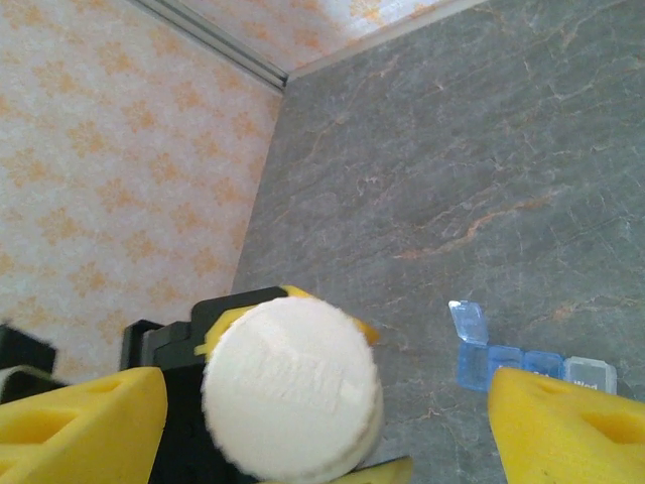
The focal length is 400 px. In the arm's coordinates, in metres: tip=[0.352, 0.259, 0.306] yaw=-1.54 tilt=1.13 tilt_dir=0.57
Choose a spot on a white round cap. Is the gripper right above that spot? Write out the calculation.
White round cap: pixel (292, 393)
Spot straight below the gripper: (328, 386)
Gap right in the image ≈ -0.003 m
Gap up in the image ≈ -0.002 m
Image right, in the arm's axes = (cos(yaw), sin(yaw)) = (cos(-1.54), sin(-1.54)) = (0.031, -1.000)
Image up, in the arm's axes = (-sin(yaw), cos(yaw)) = (1.000, 0.031)
Move = gap right × image right + gap up × image up = -0.003 × (0.031, -1.000) + (-0.002) × (1.000, 0.031) = (-0.002, 0.003) m
Target = tip + move = (0.352, 0.259) + (-0.002, 0.003) = (0.350, 0.262) m
Distance to move = √((-0.002)² + 0.003²) = 0.004 m
Lined up (within 0.02 m)? 0.004 < 0.02, so yes
